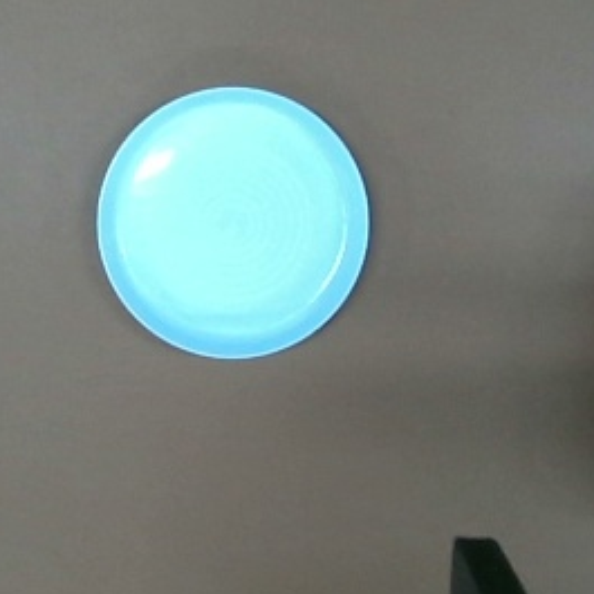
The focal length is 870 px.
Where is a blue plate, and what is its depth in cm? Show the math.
Position in the image: (234, 225)
Opposite edges: (99, 223), (368, 223)
Apparent size = 368 − 99 = 269 px
Actual size ≈ 18.5 cm
Depth = focal length × actual size / apparent size = 870 × 18.5 / 269 = 59.8 cm
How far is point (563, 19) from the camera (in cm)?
60.2
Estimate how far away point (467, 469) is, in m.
0.626
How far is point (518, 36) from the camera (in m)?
0.603
